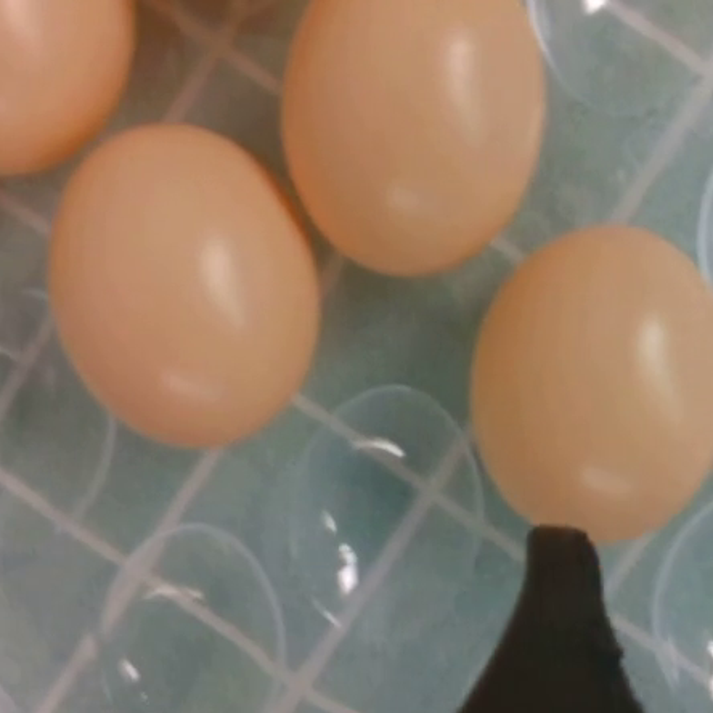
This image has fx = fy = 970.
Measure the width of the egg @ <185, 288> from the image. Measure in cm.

4.4

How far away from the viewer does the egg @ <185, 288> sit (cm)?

16.1

